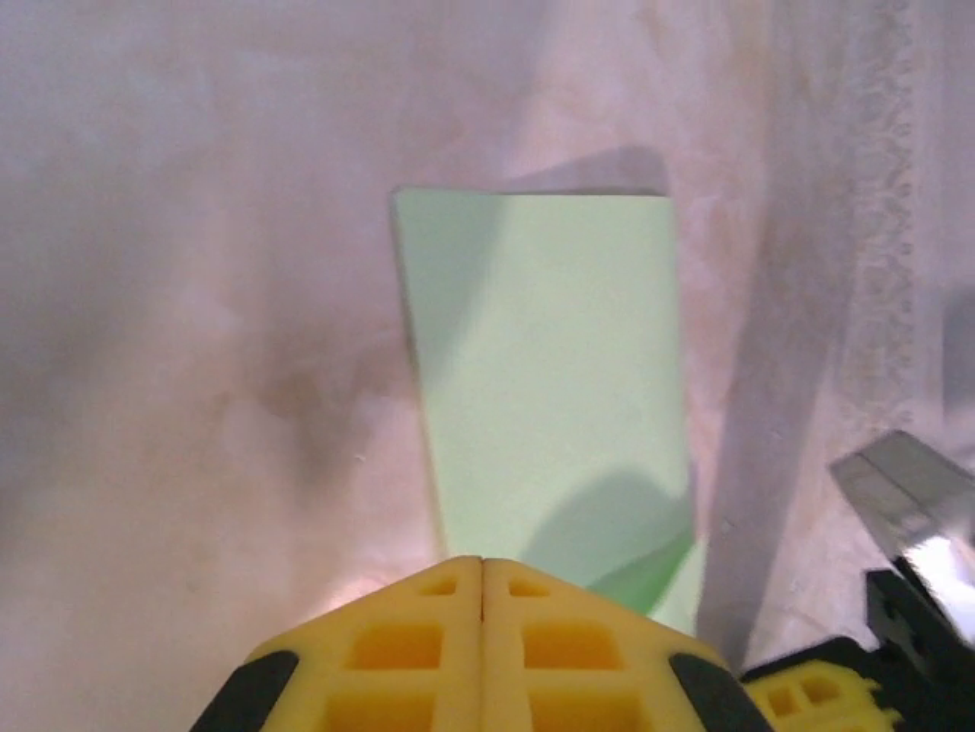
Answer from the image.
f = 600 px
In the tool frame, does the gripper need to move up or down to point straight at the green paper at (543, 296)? up
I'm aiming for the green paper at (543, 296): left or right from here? right
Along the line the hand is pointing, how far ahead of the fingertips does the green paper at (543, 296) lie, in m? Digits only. 0.058
